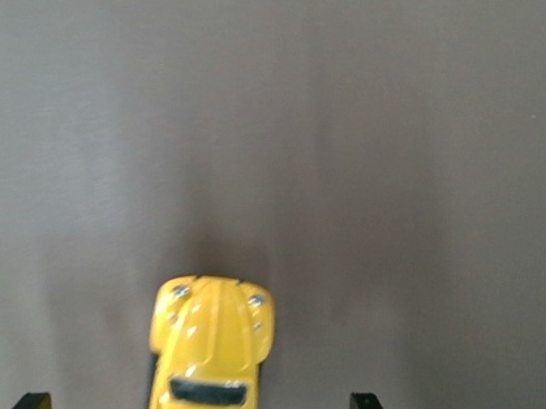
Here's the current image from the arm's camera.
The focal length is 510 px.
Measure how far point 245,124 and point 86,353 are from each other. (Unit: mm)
around 115 mm
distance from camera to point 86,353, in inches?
around 7.9 in
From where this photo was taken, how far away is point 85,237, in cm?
around 19.9 cm
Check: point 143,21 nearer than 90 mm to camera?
no
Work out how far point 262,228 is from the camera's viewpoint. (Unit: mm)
around 211 mm
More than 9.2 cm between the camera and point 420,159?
yes
